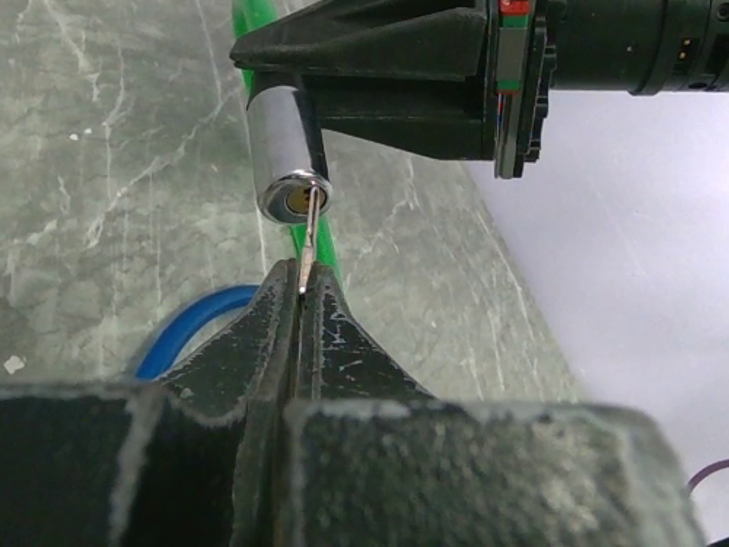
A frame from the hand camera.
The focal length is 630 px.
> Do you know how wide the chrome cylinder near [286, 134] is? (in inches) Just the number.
0.8
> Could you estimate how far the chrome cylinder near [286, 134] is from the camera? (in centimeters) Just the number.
18.2
